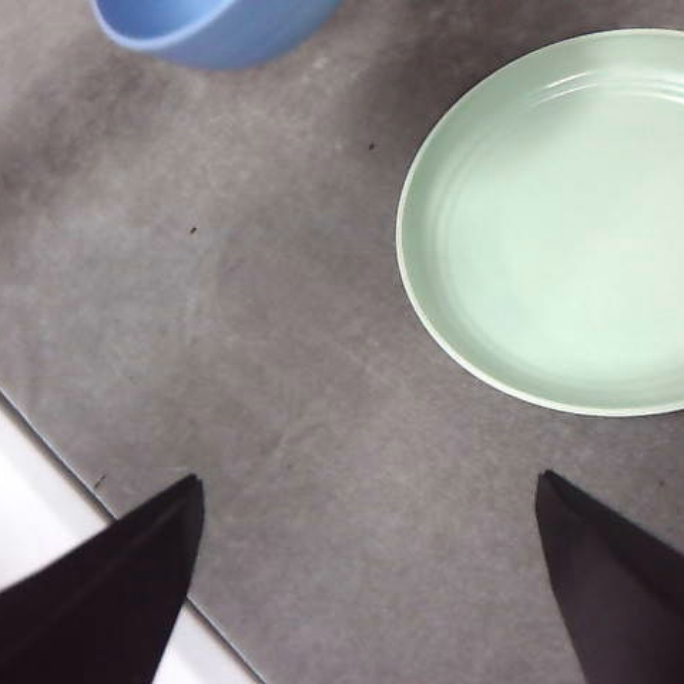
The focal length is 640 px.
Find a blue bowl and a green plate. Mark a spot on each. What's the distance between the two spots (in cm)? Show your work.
Blue bowl: at (210, 34), depth: about 24.5 cm
Green plate: at (606, 227), depth: about 31.9 cm
Offset across the image: about 18.8 cm
Depth offset = 31.9 - 24.5 = 7.4 cm
Total distance = sqrt(offset across the image^2 + depth offset^2) = sqrt(18.8^2 + 7.4^2) = 20.2 cm
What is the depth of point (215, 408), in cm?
35.2
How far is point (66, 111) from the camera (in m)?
0.476
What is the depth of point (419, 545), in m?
0.295
